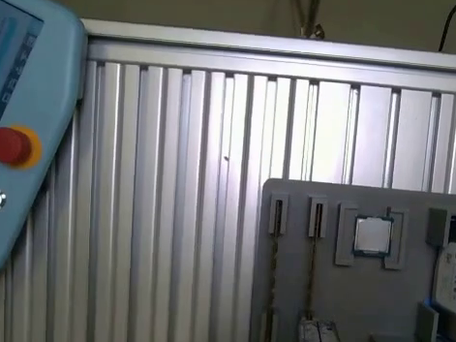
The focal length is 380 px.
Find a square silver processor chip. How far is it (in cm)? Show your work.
Location: (372, 236)
Edge pixels: (370, 255), (374, 217)
Size in pixels = sqrt((374 - 370)**2 + (255 - 217)**2) = 38 px
Real size ~ 3.6 cm
Depth = focal length * real size / size in pixels = 380 * 3.6 / 38 = 36.0 cm
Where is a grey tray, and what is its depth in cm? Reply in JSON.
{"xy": [363, 299], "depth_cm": 37.1}
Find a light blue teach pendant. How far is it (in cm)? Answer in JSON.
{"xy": [5, 135], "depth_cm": 30.6}
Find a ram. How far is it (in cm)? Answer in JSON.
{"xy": [312, 274], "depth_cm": 36.3}
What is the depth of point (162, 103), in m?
0.358
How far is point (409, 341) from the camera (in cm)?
36.9
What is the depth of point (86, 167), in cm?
35.8
